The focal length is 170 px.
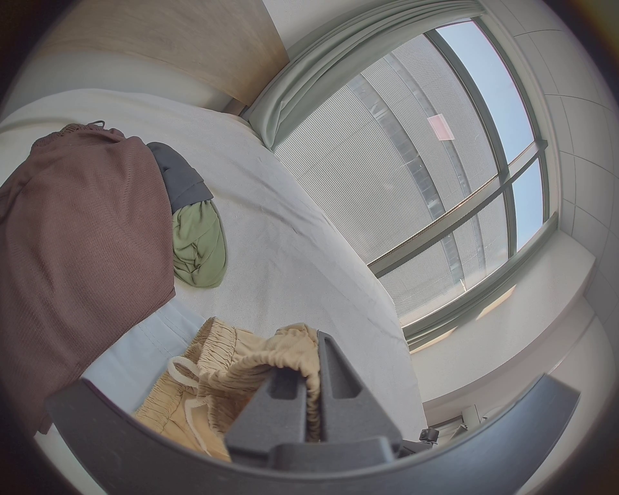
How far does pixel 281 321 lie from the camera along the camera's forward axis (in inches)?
11.61

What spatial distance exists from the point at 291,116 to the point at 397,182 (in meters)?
0.884

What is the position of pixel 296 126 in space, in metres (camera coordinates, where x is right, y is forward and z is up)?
(-0.078, 0.895, 0.751)

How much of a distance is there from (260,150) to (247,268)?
27.92 inches

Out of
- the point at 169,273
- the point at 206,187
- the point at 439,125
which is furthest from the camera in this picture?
the point at 439,125

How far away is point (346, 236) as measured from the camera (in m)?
1.387

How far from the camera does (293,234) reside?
546 millimetres

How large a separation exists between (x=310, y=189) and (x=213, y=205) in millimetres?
998

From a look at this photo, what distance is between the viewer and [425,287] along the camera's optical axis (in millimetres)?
1482

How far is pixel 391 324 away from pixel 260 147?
1319 millimetres

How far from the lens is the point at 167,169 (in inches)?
7.65

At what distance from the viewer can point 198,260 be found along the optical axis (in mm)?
207

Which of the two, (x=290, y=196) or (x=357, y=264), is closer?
(x=290, y=196)

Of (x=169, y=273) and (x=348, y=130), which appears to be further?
(x=348, y=130)

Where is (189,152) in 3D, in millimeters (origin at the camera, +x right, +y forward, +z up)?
(-285, 312, 227)

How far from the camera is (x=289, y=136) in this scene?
1.014 metres

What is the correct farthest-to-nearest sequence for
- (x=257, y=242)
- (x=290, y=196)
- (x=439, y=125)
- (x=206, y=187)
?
(x=439, y=125) > (x=290, y=196) > (x=257, y=242) > (x=206, y=187)

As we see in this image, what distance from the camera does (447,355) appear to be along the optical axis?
126.4 cm

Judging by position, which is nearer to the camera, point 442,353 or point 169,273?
point 169,273

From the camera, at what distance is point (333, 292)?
54.1cm

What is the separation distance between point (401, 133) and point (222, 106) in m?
1.198

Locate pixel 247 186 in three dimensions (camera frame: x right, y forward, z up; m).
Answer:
(-0.182, 0.462, 0.182)

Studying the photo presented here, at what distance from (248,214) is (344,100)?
1.090 m
